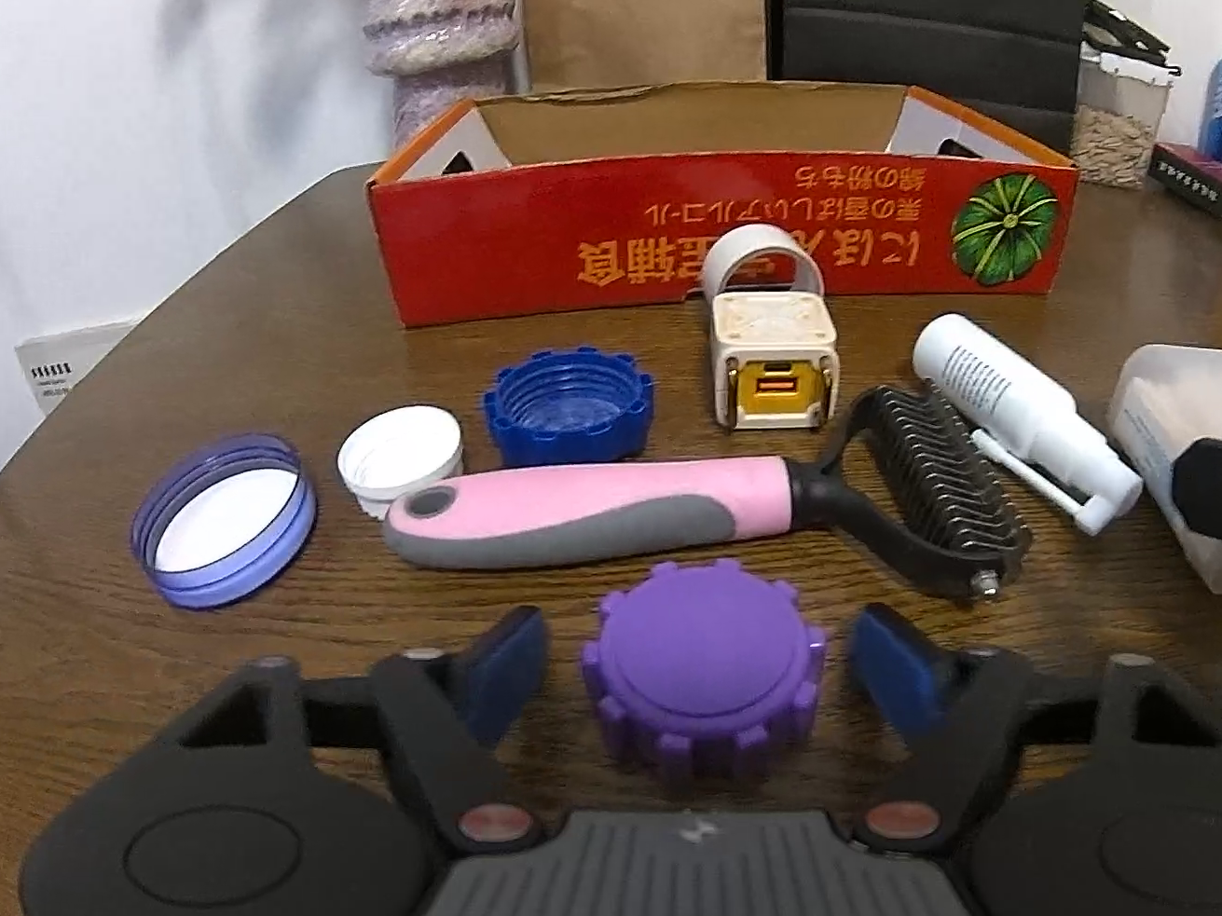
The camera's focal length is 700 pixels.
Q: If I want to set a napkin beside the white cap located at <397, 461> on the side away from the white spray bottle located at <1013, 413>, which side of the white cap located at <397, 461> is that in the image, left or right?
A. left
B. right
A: A
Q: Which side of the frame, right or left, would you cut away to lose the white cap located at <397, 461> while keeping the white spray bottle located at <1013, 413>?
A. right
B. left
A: B
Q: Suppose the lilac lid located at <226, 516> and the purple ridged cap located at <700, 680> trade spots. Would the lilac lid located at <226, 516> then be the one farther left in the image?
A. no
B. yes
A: A
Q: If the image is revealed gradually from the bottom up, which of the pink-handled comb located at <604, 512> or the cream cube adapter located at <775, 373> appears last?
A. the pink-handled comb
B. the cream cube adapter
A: B
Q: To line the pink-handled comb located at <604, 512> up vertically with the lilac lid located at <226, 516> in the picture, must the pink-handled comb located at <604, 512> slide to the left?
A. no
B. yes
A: B
